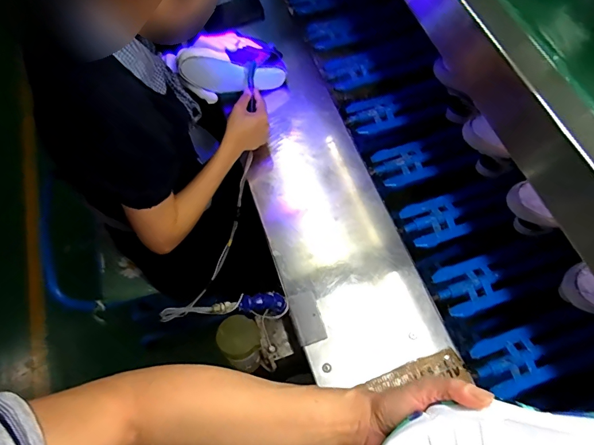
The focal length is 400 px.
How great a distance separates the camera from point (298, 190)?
796 mm

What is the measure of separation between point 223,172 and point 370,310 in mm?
368

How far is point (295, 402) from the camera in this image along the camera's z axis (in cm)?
36.5

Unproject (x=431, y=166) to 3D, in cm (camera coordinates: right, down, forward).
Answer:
(28.6, -11.9, 84.7)

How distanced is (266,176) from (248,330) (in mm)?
309

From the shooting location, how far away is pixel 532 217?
62.9cm

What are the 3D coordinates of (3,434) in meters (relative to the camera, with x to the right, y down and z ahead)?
(-0.159, 0.115, 0.217)

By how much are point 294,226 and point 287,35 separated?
70.3cm

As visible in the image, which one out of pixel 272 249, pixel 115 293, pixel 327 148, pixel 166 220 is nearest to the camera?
pixel 166 220

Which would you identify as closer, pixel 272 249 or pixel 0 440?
pixel 0 440

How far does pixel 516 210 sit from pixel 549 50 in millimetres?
302

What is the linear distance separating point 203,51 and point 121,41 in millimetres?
331

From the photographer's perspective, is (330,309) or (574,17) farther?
(330,309)

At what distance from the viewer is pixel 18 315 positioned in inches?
70.69

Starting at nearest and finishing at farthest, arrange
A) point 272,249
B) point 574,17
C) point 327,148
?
1. point 574,17
2. point 272,249
3. point 327,148

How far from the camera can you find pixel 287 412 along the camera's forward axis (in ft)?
1.18

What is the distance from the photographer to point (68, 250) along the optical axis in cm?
149.3

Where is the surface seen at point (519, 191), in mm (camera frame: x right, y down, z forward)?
(356, -49, 638)

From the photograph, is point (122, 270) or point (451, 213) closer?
point (451, 213)

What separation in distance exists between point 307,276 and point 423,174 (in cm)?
33.9

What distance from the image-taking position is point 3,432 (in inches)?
8.54

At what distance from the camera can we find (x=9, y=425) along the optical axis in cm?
22.1

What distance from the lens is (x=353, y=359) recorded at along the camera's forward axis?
2.192 feet
